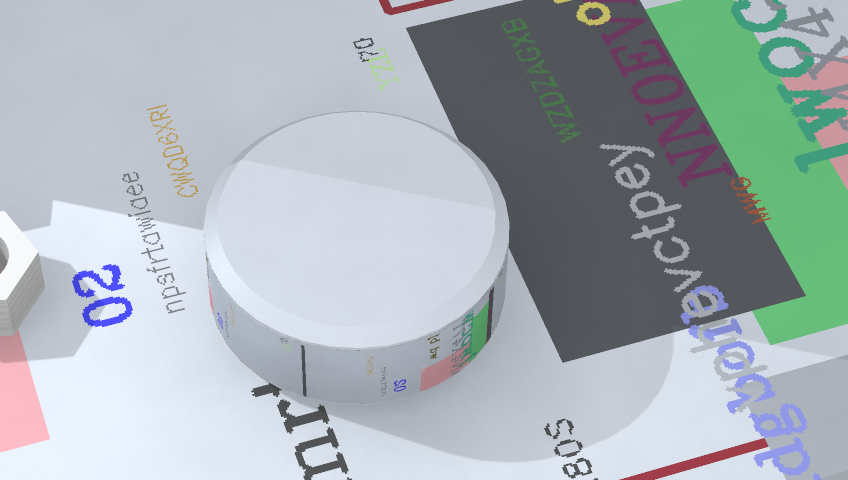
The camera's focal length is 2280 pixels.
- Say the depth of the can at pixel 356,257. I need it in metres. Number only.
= 0.622
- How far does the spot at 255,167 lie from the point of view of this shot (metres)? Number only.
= 0.641
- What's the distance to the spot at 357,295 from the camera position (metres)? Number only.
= 0.614
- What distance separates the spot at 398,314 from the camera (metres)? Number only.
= 0.610
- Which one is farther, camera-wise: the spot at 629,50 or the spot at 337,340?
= spot at 629,50
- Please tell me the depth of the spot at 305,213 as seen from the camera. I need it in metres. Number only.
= 0.631
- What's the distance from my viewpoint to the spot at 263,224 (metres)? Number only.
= 0.628
